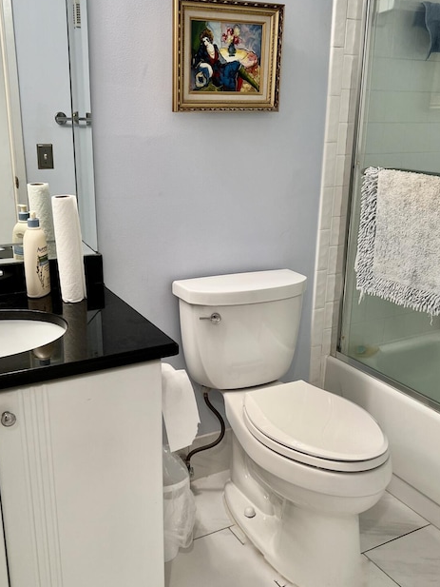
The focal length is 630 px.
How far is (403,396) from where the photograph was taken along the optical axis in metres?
2.06

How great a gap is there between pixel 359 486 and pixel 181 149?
3.55 feet

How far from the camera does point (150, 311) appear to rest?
200cm

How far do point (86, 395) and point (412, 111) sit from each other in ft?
4.59

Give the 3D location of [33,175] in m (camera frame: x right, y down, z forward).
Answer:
(-0.50, -0.32, 1.71)

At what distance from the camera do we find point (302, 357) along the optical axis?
2339 mm

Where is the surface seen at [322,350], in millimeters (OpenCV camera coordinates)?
(386, 215, 2380)

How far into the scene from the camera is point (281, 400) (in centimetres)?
186

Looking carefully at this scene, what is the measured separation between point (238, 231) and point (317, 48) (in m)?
0.64

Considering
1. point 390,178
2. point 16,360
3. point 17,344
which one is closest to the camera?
point 16,360

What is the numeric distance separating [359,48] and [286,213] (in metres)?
0.59

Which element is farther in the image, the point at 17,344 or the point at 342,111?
the point at 342,111

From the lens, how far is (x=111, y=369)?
1326mm

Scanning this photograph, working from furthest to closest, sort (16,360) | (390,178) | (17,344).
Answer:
(390,178), (17,344), (16,360)

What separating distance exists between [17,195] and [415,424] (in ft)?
4.53

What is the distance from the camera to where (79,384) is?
1294mm

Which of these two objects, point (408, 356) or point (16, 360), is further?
point (408, 356)

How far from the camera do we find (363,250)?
6.89 feet

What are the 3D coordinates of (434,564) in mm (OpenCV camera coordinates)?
(629, 794, 1847)

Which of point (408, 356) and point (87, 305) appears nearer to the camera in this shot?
point (87, 305)

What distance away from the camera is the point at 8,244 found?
1.70 metres

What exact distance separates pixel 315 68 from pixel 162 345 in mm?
1177

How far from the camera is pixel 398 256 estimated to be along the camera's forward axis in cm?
198
